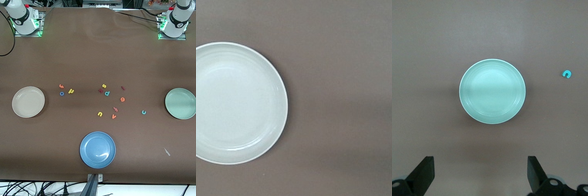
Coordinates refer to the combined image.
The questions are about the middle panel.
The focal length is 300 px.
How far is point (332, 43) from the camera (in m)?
0.464
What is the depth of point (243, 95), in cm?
48.3
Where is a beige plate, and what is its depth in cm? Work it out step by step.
Position in the image: (225, 103)
Endpoints: (225, 42), (225, 164)
Size in pixels = 164 - 42 = 122 px
True size ~ 19.9 cm
Depth = focal length * true size / size in pixels = 300 * 19.9 / 122 = 48.9 cm
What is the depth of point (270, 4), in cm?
45.1
